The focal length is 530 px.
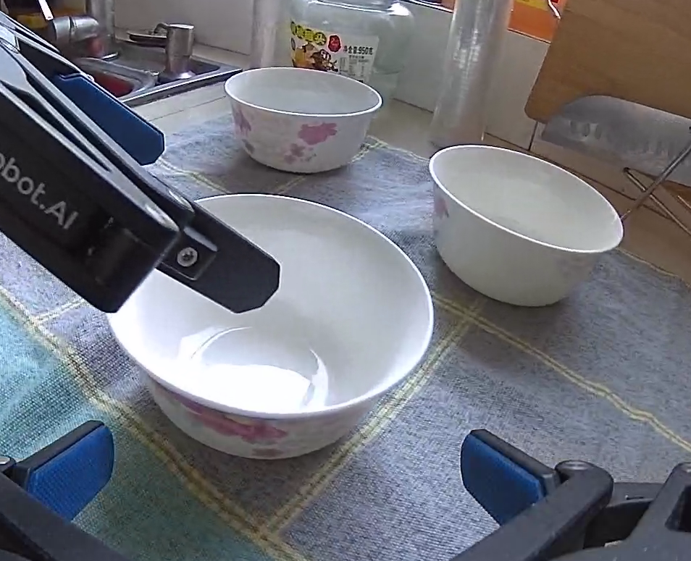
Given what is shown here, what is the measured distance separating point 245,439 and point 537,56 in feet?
1.451

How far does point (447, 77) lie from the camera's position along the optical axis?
43.3 cm

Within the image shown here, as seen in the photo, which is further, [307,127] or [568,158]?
[568,158]

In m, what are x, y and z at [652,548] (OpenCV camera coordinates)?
(0.041, 0.034, 0.055)

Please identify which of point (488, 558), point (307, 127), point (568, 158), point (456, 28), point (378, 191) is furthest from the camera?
point (568, 158)

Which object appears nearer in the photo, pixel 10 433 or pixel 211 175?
pixel 10 433

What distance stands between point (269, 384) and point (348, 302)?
0.150ft

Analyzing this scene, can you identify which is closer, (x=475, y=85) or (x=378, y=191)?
(x=378, y=191)

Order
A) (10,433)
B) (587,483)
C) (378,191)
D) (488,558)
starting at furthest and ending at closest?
(378,191) > (10,433) > (587,483) > (488,558)

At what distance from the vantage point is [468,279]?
276 mm

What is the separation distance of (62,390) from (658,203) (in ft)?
1.415

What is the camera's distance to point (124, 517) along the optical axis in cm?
15.5

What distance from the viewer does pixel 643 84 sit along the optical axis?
346 mm

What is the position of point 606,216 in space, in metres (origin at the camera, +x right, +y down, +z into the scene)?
(0.150, -0.037, 0.281)

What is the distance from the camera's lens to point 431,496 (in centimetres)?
18.5

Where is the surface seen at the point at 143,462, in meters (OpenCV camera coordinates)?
(-0.071, 0.064, 0.173)

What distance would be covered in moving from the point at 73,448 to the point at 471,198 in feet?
0.882

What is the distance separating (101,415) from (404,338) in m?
0.117

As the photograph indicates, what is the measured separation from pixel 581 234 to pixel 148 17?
0.689 m

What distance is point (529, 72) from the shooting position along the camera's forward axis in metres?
0.461

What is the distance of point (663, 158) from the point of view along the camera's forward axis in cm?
34.2

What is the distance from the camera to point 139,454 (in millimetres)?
175

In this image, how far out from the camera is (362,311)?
21.2cm
